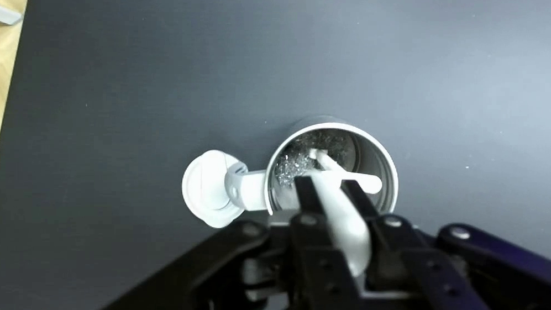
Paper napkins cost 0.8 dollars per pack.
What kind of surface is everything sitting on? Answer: Everything is on a plain, dark grey surface.
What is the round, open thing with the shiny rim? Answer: It looks like a metal cup or similar cylindrical container, seen from above.
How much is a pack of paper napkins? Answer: 0.8 dollars
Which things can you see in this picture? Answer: I can see a round metal container with white items in it, a white object with a rounded end beside it, and a black gripper at the bottom edge.
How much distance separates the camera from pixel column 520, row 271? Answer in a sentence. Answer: The range from the camera to pixel column 520, row 271 is 10.6 cm.
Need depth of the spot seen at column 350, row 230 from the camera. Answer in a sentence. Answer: As far as I can tell, the spot seen at column 350, row 230 is 13.0 cm from the camera.
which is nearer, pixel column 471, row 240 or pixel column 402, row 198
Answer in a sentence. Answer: For pixel column 471, row 240 versus pixel column 402, row 198, closer to the camera is pixel column 471, row 240.
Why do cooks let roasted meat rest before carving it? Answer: Resting helps the meat hold on to its juices when it is cut.
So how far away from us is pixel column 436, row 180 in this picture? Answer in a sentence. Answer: The camera depth at pixel column 436, row 180 is 48.8 cm.
